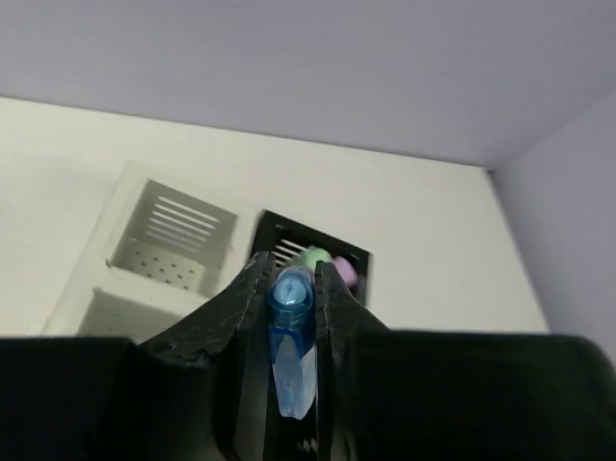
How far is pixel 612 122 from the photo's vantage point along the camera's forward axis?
0.635m

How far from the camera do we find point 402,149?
67.7 cm

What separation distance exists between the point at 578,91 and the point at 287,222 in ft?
1.641

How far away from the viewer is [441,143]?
680 mm

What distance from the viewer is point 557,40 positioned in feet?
1.646

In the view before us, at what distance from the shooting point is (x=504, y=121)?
2.128ft

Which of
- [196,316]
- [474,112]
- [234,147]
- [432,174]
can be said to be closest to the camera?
[196,316]

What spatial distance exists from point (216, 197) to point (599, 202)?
1.929ft

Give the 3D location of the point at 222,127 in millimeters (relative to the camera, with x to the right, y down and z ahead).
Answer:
(-106, -128, 548)

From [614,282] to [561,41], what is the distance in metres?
0.350

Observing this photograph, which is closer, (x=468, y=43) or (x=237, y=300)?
(x=237, y=300)

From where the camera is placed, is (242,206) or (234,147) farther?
(234,147)

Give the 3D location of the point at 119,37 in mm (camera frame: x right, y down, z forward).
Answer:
(-173, -177, 400)

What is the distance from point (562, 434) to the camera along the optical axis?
0.030m

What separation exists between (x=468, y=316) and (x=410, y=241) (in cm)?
12.8

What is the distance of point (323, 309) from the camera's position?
0.099 metres

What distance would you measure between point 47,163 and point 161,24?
0.176 m

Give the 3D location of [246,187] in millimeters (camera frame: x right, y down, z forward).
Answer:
(-73, -51, 528)

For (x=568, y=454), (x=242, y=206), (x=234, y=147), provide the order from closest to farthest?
1. (x=568, y=454)
2. (x=242, y=206)
3. (x=234, y=147)

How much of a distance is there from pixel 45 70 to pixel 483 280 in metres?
0.603

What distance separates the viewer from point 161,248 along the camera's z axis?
0.420 m

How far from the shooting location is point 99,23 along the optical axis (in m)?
0.382

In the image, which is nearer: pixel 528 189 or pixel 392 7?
pixel 392 7
